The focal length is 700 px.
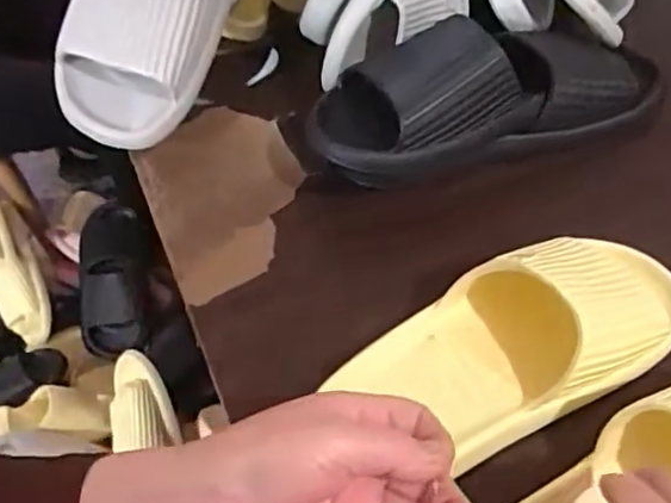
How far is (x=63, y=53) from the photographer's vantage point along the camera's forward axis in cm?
52.0

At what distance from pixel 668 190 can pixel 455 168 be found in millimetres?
163

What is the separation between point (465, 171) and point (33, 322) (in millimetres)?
925

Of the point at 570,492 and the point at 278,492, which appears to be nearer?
the point at 278,492

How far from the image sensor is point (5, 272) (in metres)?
1.225

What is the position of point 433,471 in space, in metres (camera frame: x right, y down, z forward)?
(0.044, 0.098, 0.317)

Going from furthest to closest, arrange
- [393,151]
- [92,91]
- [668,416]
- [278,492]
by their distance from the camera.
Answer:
[92,91] > [393,151] > [668,416] > [278,492]

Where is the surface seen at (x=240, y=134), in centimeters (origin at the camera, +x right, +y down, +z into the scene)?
(-7.8, -9.8, 58.1)

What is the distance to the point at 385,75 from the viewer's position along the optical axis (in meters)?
0.494

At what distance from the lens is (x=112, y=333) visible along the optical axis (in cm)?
118.5

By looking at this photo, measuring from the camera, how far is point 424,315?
0.425 m

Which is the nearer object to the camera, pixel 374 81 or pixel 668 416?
pixel 668 416

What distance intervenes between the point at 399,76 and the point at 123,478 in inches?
12.25

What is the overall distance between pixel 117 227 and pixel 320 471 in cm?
101.6

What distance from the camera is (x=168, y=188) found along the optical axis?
532mm

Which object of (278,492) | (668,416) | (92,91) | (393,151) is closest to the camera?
(278,492)

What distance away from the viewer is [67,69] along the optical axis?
0.526 m

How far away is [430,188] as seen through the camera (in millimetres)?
527

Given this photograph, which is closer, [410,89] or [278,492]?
[278,492]

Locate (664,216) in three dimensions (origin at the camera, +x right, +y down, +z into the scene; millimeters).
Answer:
(245, -27, 509)

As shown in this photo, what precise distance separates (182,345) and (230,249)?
0.629 meters

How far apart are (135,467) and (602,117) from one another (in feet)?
1.384

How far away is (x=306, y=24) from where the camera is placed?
0.557 metres
